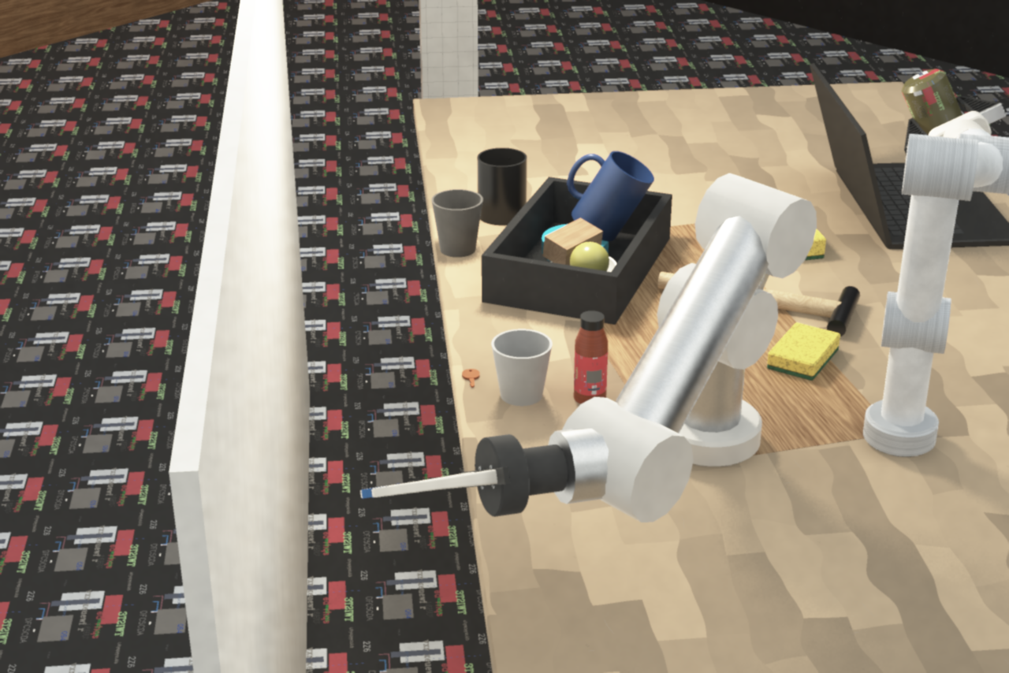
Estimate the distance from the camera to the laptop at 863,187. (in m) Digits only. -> 2.46
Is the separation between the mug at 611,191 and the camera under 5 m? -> yes
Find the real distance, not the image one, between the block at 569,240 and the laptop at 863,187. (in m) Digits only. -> 0.50
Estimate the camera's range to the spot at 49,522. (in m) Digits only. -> 2.90
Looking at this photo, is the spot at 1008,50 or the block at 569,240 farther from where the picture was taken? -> spot at 1008,50
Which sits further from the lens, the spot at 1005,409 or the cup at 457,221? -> cup at 457,221
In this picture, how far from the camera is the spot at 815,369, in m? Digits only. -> 2.07
